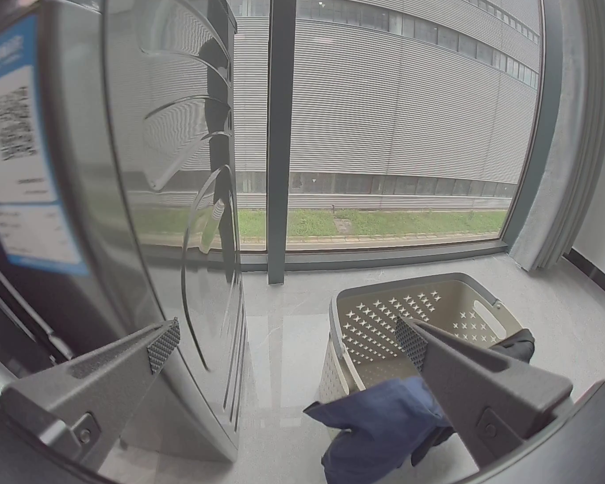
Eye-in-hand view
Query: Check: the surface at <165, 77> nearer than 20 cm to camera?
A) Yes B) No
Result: A
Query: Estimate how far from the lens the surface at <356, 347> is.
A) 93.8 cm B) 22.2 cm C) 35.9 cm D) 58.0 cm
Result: D
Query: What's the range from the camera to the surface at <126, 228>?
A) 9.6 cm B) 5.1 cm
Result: A
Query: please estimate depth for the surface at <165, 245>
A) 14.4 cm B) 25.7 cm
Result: A
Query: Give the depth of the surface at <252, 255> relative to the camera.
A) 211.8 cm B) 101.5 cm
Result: B
